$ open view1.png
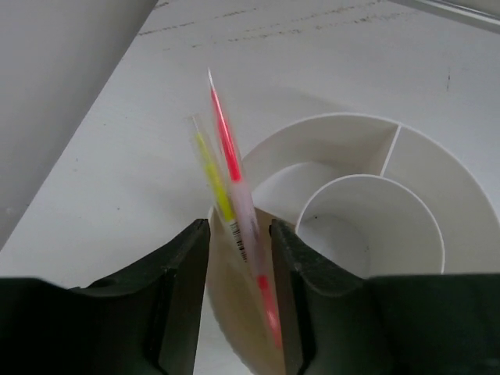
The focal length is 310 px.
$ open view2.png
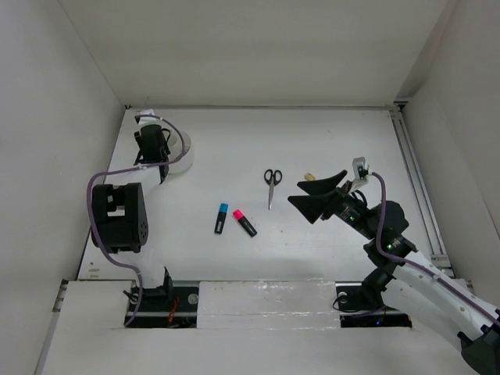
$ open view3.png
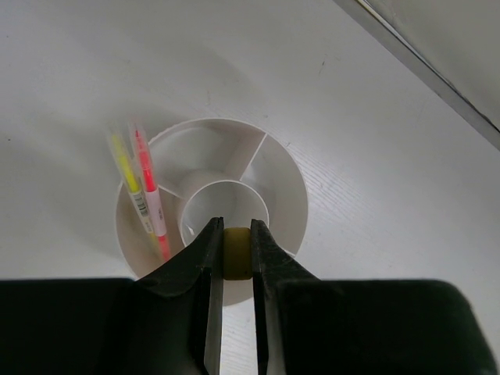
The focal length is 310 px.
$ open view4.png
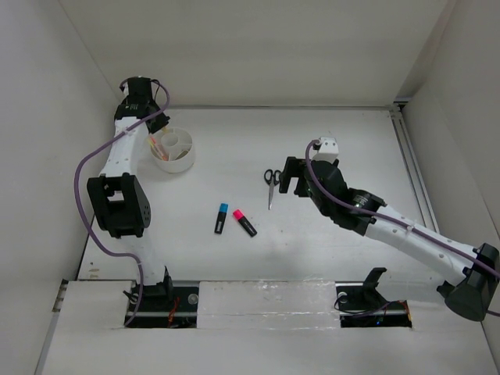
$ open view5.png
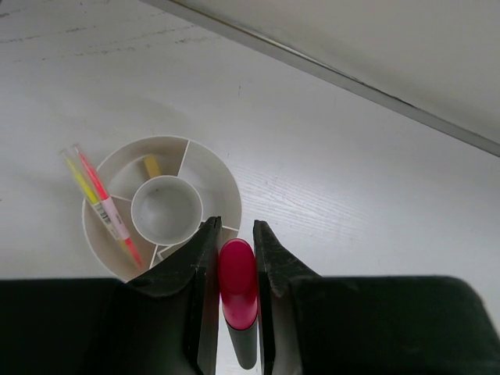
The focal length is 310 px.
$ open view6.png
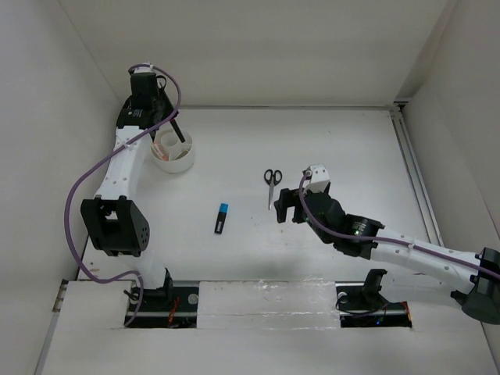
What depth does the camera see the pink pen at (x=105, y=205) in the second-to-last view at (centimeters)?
27 cm
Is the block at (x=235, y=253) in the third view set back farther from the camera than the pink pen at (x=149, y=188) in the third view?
no
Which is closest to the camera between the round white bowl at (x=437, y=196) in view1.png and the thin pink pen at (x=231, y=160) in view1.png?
the thin pink pen
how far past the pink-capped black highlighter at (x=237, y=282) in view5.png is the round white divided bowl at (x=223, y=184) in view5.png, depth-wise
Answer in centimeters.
22 cm
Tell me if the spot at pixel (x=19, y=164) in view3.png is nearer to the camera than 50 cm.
yes
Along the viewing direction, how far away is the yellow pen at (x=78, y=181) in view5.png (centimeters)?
26 cm
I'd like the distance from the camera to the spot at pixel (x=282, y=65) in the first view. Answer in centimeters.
29 cm
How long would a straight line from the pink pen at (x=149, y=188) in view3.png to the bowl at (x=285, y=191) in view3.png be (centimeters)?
12 cm
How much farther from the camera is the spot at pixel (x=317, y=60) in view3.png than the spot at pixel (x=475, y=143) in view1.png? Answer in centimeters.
8 cm
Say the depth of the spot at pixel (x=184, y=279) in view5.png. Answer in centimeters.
8 cm
